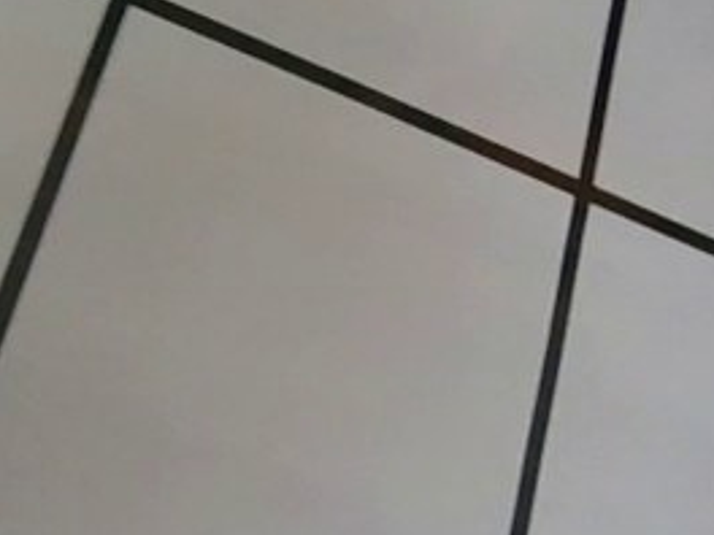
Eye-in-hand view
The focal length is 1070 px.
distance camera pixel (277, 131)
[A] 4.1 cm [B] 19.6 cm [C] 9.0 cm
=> [B]
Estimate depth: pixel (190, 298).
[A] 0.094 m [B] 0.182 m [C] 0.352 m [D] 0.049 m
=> [B]
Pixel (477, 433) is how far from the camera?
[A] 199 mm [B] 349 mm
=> [A]
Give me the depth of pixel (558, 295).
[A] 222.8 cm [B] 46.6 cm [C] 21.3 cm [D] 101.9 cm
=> [C]
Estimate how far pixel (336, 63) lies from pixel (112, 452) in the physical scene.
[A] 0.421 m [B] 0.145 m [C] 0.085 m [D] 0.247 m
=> [C]
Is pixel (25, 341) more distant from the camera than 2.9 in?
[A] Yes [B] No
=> [A]
